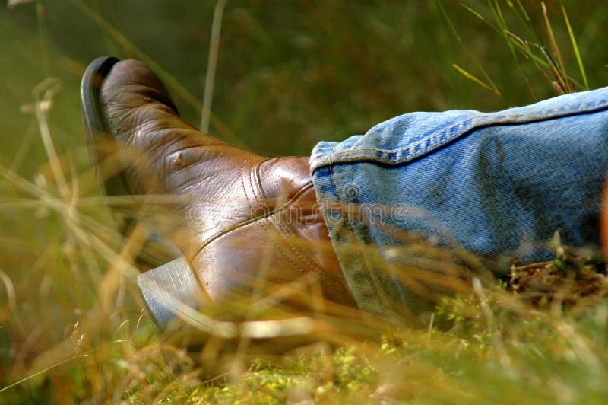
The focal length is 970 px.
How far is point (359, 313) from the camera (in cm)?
77.4
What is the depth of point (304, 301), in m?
0.778
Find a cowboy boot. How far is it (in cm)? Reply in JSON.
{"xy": [210, 192], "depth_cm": 87.9}
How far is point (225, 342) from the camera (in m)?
0.769
